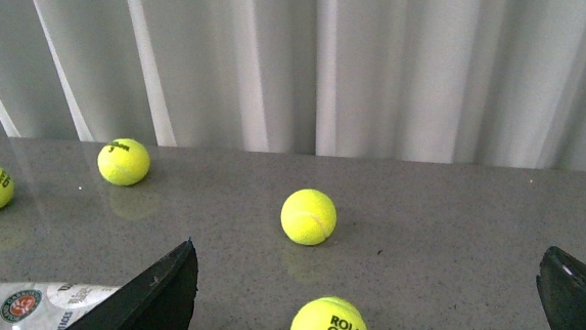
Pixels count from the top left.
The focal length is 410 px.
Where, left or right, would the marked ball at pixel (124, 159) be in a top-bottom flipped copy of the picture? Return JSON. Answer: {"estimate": "left"}
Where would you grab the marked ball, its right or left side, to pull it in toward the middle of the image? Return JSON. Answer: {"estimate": "right"}
